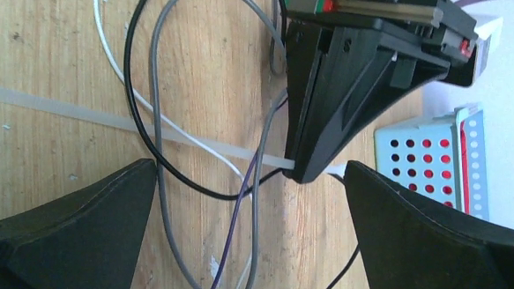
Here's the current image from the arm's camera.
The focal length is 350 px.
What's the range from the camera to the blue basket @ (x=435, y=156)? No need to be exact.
33 centimetres
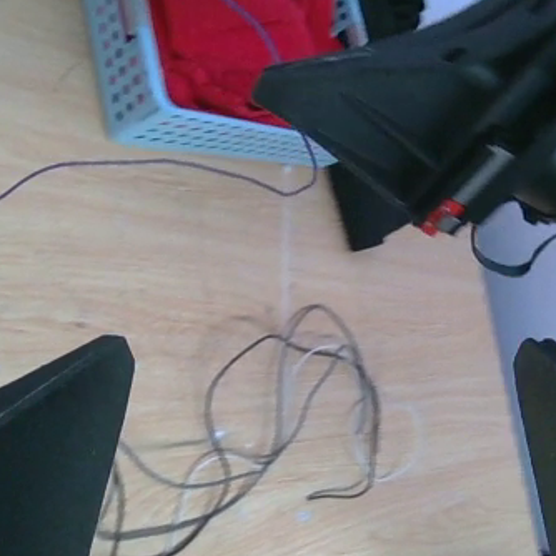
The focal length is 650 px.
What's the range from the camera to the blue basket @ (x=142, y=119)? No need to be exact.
47 centimetres
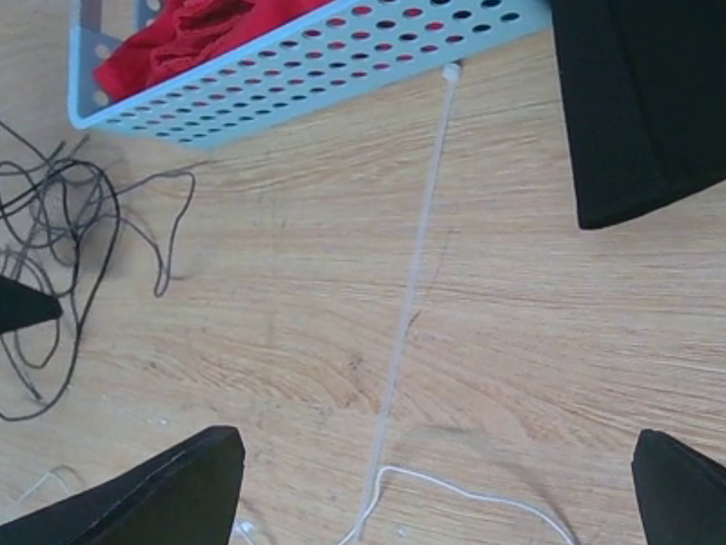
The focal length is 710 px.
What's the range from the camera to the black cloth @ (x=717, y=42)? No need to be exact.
25 centimetres
